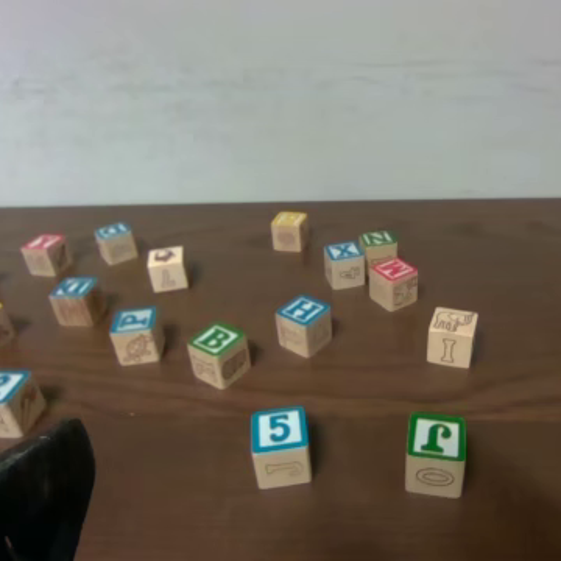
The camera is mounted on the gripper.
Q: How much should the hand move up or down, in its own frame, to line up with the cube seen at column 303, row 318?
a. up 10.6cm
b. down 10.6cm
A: b
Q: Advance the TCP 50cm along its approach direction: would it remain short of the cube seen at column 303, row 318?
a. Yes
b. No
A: b
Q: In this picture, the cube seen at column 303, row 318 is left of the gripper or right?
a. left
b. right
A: a
